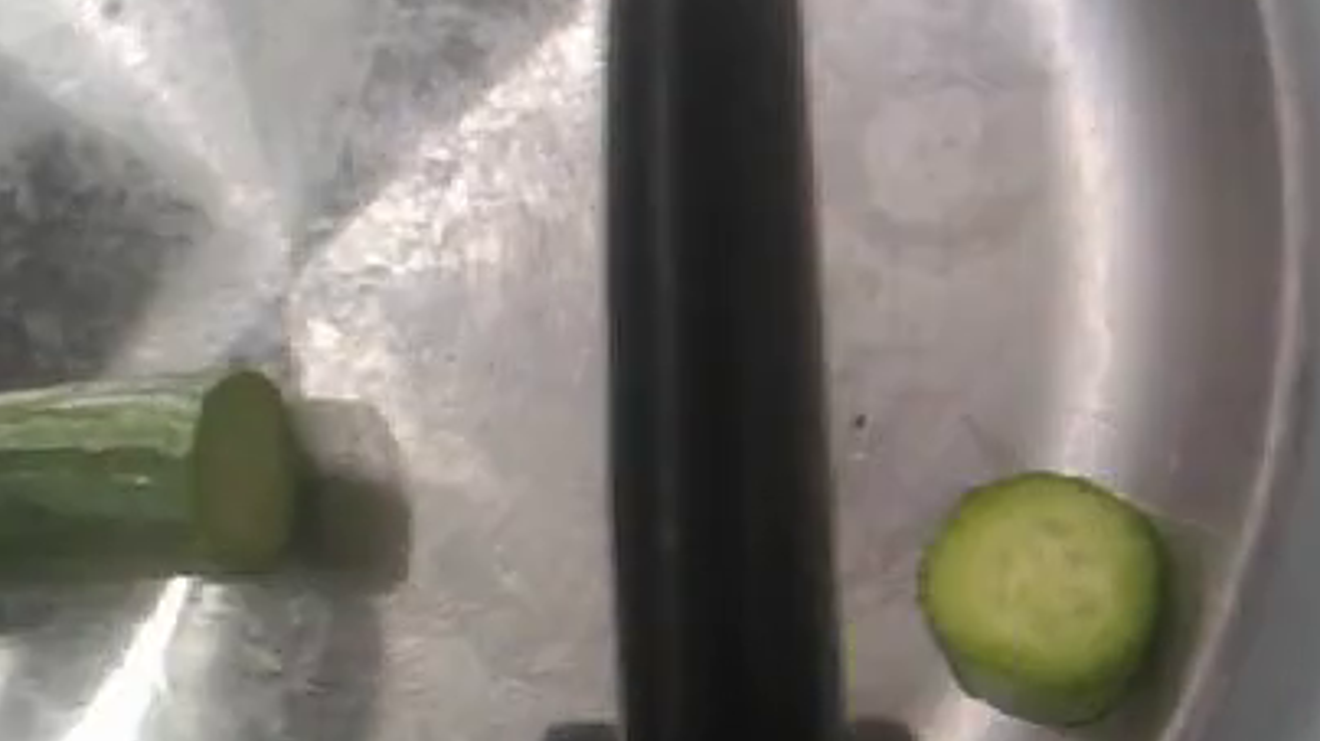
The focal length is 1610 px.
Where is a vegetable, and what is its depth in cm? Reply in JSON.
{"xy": [1043, 569], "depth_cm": 18.7}
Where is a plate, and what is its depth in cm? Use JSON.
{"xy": [86, 79], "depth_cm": 24.3}
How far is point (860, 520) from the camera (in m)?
0.206
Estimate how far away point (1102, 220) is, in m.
0.205
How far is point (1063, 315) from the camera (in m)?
0.205
